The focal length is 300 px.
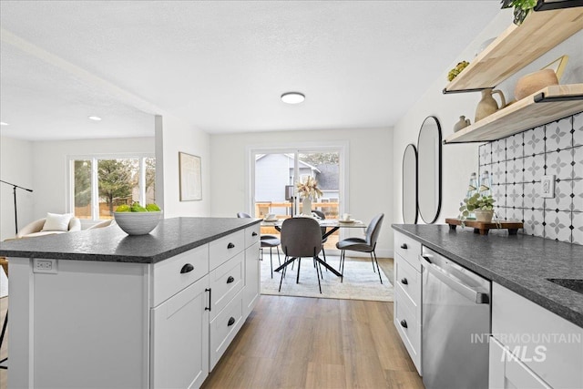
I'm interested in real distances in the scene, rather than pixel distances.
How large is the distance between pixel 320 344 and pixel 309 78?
2.46 m

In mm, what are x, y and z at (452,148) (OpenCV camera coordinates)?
(1411, -400, 2613)

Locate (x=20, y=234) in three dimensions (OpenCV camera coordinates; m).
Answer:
(-4.90, 0.72, 5.38)

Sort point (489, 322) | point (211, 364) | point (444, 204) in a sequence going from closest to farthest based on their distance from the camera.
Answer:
1. point (489, 322)
2. point (211, 364)
3. point (444, 204)

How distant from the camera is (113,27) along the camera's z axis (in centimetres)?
214

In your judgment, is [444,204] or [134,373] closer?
[134,373]

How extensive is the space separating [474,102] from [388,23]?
870 mm

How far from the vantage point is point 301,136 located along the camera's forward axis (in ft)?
18.1

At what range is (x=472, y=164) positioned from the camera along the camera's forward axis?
89.6 inches

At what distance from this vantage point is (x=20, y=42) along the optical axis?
91.4 inches

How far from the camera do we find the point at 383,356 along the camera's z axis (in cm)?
205

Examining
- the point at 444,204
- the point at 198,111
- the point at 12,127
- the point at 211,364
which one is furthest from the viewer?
the point at 12,127

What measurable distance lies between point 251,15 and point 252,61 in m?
0.67

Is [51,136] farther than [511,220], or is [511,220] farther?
[51,136]

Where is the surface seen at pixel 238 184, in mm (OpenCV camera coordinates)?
(-1026, -193, 5734)

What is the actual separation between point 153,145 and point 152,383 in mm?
5938

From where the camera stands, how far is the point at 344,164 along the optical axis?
543cm

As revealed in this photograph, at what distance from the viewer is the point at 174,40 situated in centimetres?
231

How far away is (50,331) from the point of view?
1.25 m

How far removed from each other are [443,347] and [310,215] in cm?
284

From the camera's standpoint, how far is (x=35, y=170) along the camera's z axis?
21.7 feet

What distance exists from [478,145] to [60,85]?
4118 mm
